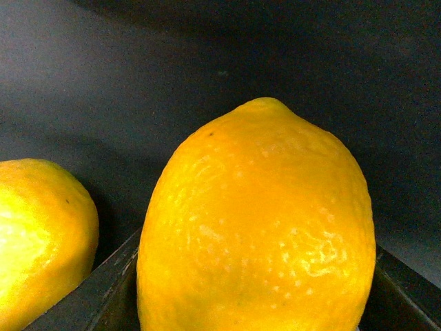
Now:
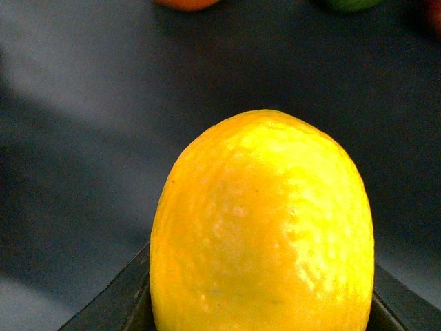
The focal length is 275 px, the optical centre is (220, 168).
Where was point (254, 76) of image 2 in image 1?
[194, 34]
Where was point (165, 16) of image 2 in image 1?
out of view
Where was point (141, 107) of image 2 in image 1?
[46, 106]
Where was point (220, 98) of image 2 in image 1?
[150, 75]
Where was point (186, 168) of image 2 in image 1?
moved
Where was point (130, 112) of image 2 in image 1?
[33, 115]
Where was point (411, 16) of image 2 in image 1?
out of view
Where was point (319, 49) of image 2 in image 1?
out of view
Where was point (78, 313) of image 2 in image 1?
on the gripper
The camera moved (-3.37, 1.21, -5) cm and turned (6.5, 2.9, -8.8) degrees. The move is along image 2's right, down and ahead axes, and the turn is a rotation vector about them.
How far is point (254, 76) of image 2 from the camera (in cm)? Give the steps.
Same point in image 1: (194, 34)
Lens distortion: small
With the camera's turn undone = (194, 34) rotated by (-6.5, -2.9, 8.8) degrees = (199, 67)
Shift in x = 199 - 254 = -55 px
Pixels from centre = 199 - 220 = -21 px
Depth = (focal length × move right - pixels from centre × move ahead) / shift = (275 × (-3.37) - (-21) × (-5)) / (-55) = (-926.75 - 105) / (-55) = -1031.75 / (-55) = 18.8 cm
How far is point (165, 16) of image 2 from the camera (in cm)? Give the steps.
Same point in image 1: out of view, so can't triangulate
Depth ≈ 19.3 cm
